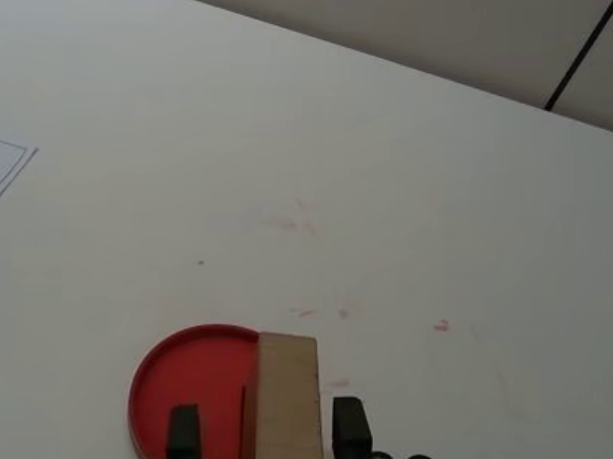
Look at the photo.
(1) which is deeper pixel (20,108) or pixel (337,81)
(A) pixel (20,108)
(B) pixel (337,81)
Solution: (B) pixel (337,81)
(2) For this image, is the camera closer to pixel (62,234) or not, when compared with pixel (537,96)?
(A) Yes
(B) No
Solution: (A) Yes
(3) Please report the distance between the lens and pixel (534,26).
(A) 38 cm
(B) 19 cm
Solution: (A) 38 cm
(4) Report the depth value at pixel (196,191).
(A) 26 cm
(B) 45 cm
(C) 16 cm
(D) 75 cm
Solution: (A) 26 cm
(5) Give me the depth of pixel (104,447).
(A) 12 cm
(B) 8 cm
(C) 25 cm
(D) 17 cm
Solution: (D) 17 cm
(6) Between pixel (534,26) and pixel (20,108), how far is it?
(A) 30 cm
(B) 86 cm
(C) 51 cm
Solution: (A) 30 cm
